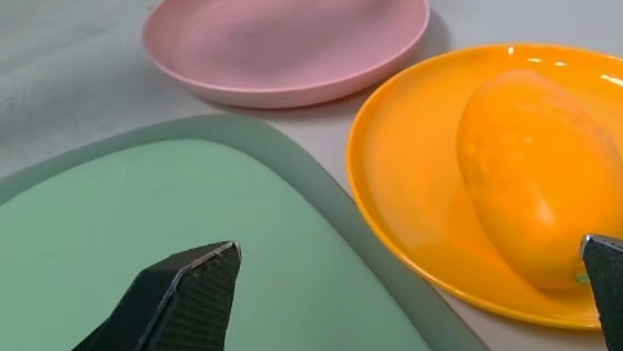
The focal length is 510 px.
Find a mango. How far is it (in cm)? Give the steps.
Location: (542, 170)
Opposite edges: (476, 211), (613, 143)
Span in pixels = sqrt((613 - 476)**2 + (211 - 143)**2) = 153 px
Actual span ~ 6.1 cm
Distance from the camera = focal length * actual span / span in pixels = 510 * 6.1 / 153 = 20.3 cm
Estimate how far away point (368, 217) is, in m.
0.21
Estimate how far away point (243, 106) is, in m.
0.30
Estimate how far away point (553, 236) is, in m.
0.19
